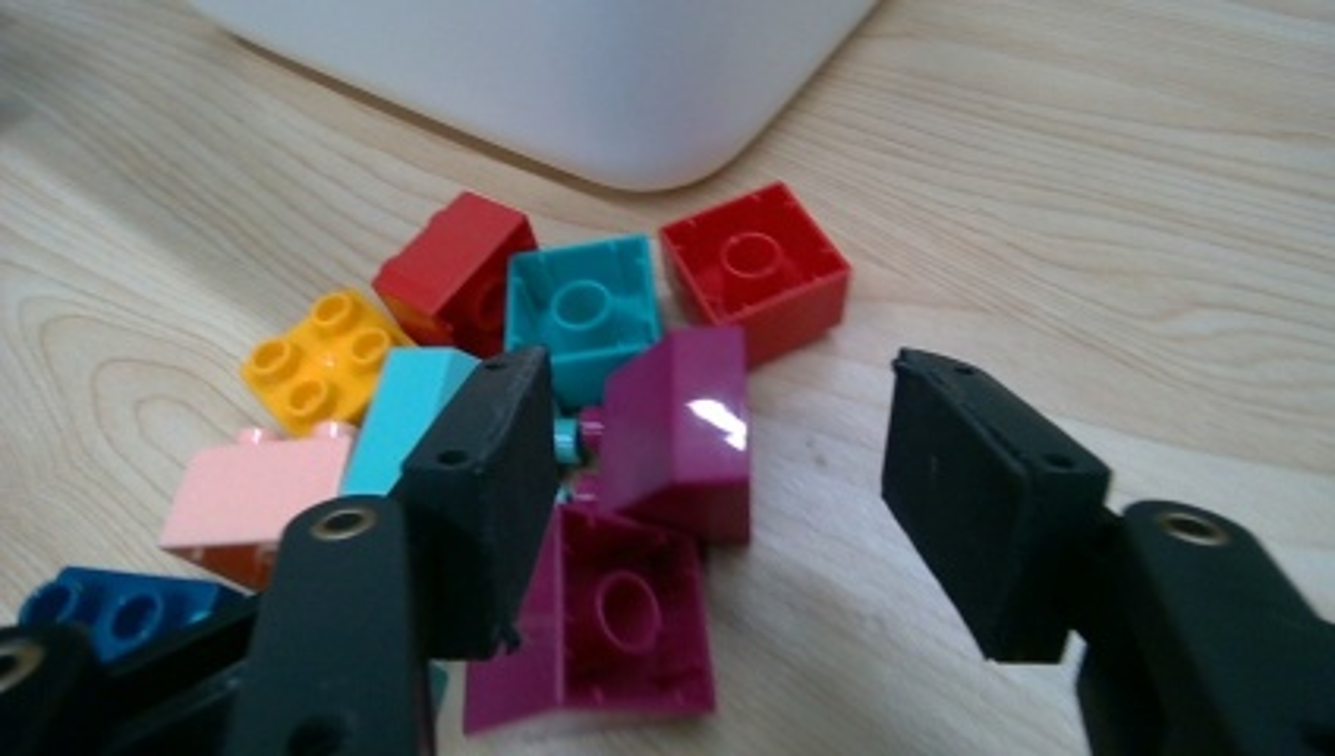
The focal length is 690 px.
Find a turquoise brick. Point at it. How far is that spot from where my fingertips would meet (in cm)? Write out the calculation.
Where the fingertips would meet: pixel (720, 417), depth ≈ 11.2 cm
Turquoise brick: pixel (580, 307), depth ≈ 15.2 cm
Forward = object depth − fingertip depth = 15.2 − 11.2 = 4.0 cm
Right of the fingertips ≈ -2.8 cm
Down from the fingertips ≈ -2.2 cm
Distance = √(forward² + right² + down²) = √(4.0² + (-2.8)² + (-2.2)²) = 5.4 cm
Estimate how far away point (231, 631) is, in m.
0.065
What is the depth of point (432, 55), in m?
0.177
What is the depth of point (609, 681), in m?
0.112
